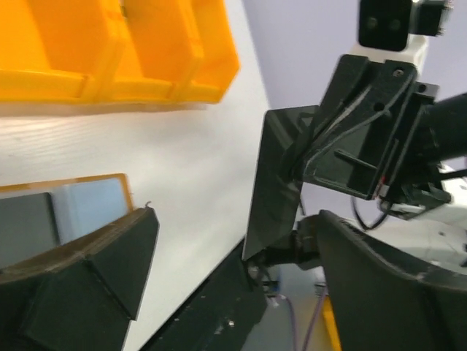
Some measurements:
Does the orange tray at (19, 84) come after or before the image centre in a left-to-right scan?
before
To centre the orange tray at (19, 84), which direction would be counterproductive to pan, left or right?
right
